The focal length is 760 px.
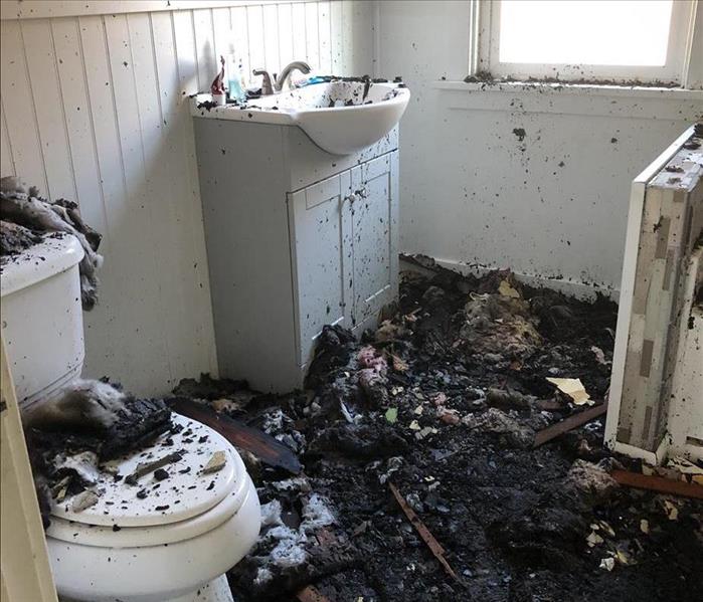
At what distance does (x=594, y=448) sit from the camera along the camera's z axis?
224cm

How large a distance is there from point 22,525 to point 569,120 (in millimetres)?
2479

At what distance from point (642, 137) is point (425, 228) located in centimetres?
100

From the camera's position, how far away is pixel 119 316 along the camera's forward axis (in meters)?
2.21

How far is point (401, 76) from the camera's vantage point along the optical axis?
3.27 meters

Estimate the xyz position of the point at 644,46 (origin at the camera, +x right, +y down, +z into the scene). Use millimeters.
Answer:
(1092, -949, 2826)

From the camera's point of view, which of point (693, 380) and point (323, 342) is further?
point (323, 342)

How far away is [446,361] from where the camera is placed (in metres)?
2.79

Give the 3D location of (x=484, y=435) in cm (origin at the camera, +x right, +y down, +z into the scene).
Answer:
(41, 42, 235)

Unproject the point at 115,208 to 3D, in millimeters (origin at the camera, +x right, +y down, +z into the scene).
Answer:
(-667, -261, 2139)

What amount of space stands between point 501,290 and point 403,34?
1164mm

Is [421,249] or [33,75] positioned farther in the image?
[421,249]

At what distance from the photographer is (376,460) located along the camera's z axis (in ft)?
7.36

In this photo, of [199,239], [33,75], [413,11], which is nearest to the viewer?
[33,75]

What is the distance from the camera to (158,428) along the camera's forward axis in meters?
1.69

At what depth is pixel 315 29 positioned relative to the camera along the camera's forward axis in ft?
9.46

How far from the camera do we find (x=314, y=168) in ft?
7.88

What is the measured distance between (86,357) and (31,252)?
620mm

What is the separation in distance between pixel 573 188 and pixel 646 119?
379mm

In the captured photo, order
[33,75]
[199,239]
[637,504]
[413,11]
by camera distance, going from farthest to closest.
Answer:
[413,11] → [199,239] → [637,504] → [33,75]

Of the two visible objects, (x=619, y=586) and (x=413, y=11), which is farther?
(x=413, y=11)

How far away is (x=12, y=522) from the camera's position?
118 cm

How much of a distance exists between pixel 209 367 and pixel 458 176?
1.39 m
